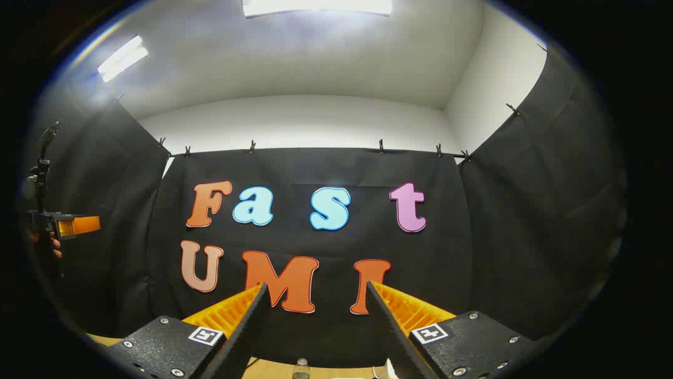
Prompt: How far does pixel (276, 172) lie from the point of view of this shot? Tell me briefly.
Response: The camera is 0.850 m from pixel (276, 172).

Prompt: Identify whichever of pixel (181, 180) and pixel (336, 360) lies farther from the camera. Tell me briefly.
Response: That would be pixel (181, 180).

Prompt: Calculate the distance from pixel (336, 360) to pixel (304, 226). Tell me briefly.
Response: About 0.628 m apart.

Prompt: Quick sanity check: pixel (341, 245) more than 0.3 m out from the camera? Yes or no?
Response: Yes

